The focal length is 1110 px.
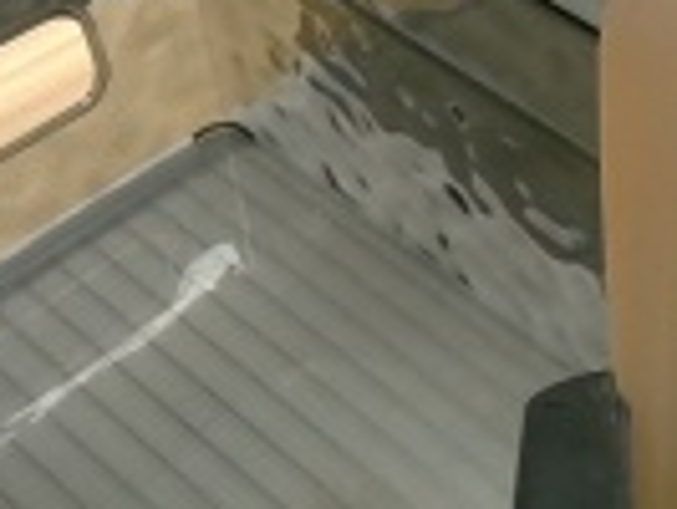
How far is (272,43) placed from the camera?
31.5cm

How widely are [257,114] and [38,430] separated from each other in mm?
112

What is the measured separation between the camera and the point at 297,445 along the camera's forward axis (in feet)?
0.926

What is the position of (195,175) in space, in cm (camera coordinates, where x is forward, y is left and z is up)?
(34.5, 3.9, 2.2)

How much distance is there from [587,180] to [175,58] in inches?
5.48

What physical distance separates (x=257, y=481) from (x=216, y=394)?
0.028 metres

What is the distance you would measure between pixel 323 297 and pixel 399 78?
0.068m

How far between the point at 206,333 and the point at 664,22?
0.237 meters

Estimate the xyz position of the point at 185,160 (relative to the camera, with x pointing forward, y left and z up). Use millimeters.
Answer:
(348, 42, 27)

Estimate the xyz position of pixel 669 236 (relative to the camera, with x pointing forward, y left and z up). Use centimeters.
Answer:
(8.2, -2.5, 0.2)

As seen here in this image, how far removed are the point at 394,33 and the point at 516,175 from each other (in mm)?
43

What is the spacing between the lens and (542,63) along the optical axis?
274 mm

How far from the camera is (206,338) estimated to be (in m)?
0.307

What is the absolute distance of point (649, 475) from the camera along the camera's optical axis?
0.277 ft

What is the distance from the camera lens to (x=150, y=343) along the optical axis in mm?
308

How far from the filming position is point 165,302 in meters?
0.316

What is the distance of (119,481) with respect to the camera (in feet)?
0.920

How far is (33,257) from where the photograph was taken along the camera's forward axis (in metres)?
0.329
